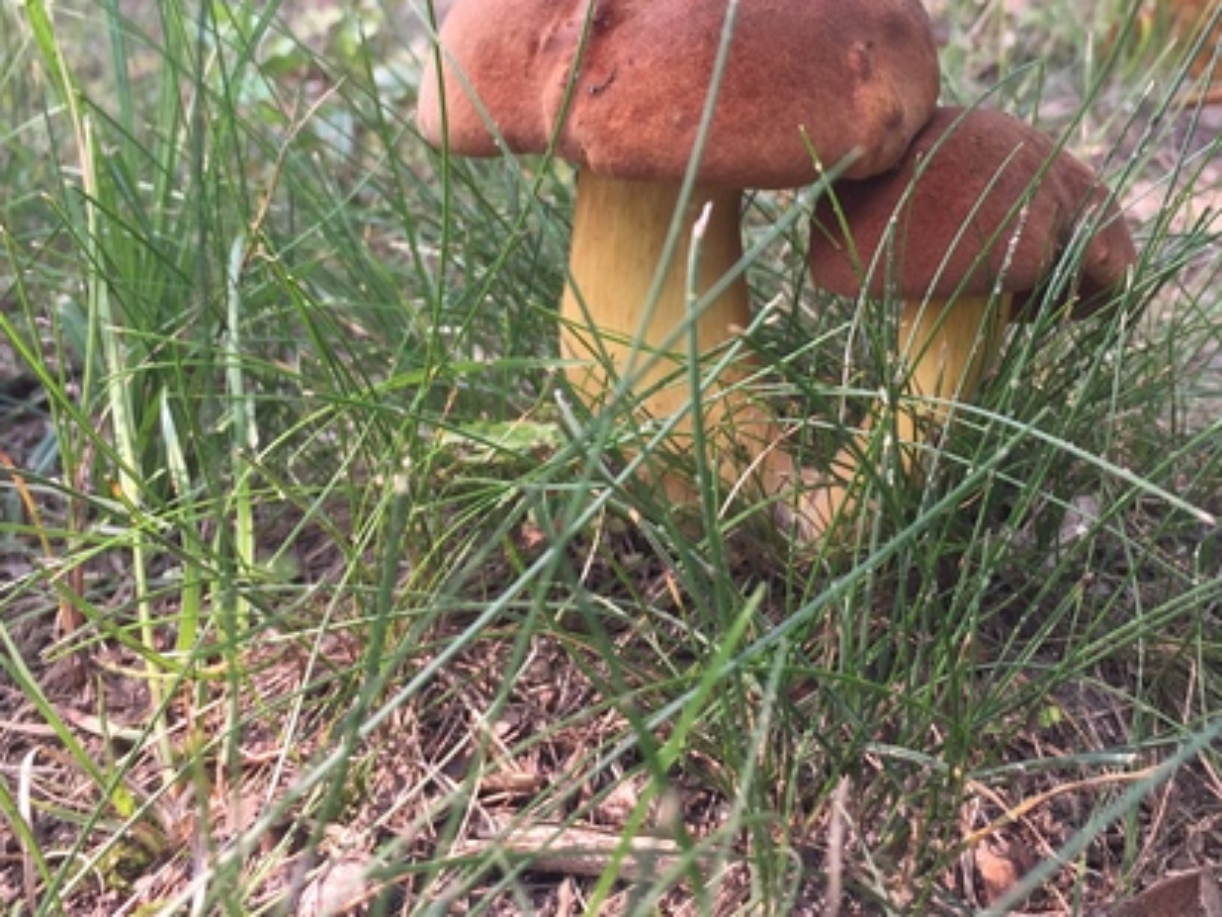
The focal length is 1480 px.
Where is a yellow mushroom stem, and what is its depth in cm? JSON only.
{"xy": [668, 319], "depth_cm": 28.3}
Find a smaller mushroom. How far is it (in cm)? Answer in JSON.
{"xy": [965, 253], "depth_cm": 24.6}
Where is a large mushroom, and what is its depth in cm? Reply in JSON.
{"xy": [683, 129], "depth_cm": 23.6}
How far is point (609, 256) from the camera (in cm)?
28.3
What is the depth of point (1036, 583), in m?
0.23
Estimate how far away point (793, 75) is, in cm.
23.6
